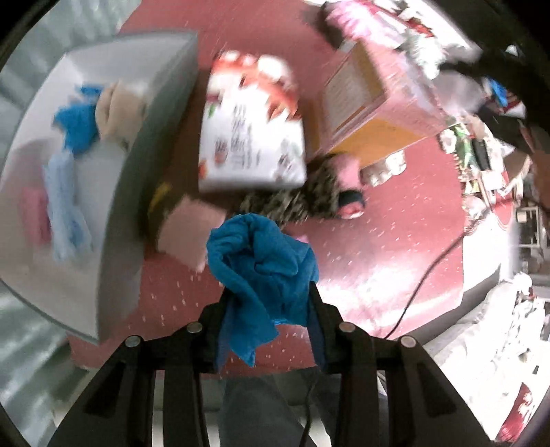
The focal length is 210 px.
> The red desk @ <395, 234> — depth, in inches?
9.2 inches
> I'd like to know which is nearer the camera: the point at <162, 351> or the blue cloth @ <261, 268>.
the point at <162, 351>
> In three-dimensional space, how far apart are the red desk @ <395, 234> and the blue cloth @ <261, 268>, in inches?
8.2 inches
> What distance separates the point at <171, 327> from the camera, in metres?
0.172 metres
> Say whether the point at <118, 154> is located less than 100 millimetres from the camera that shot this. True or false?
false
